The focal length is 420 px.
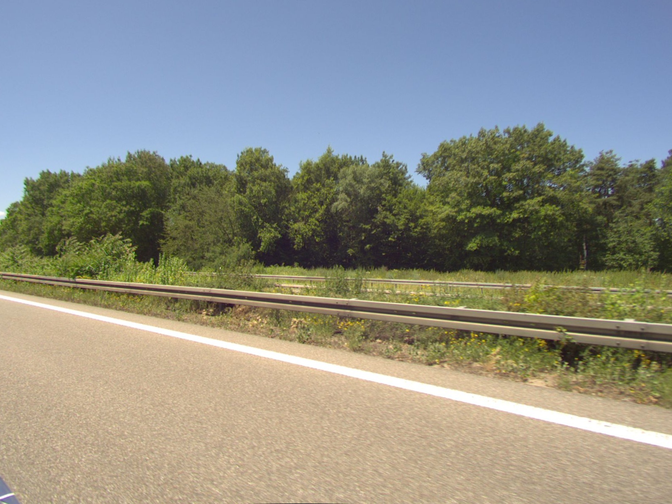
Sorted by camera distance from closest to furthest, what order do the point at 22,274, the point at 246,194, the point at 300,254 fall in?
1. the point at 22,274
2. the point at 246,194
3. the point at 300,254

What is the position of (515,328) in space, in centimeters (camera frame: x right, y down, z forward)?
(229, 95, 560)

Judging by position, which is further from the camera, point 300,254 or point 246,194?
point 300,254

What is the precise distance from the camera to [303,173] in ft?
195

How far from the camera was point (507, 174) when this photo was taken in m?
49.7

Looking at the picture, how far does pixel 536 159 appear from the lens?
52.2m

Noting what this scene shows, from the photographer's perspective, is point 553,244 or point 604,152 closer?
point 553,244

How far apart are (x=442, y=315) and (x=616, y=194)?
65078mm

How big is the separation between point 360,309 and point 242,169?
5056 cm

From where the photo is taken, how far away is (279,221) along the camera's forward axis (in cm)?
5484

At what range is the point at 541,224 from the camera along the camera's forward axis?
53.8 meters

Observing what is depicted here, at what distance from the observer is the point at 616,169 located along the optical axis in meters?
58.8

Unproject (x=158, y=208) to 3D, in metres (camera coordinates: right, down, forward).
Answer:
(-26.37, -6.22, 60.51)

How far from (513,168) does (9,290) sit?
158 feet

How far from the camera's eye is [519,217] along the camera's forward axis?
5196 centimetres

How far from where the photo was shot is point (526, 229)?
57.9 meters

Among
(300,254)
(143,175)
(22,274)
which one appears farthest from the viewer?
(143,175)

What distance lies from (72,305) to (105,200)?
174 ft

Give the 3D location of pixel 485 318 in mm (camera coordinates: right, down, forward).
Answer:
(2037, 881, 5930)

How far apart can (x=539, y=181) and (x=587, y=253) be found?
43.5 feet

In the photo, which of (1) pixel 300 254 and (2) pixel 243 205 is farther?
(1) pixel 300 254

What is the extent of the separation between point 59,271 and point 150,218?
155 feet

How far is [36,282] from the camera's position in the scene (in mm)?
16970
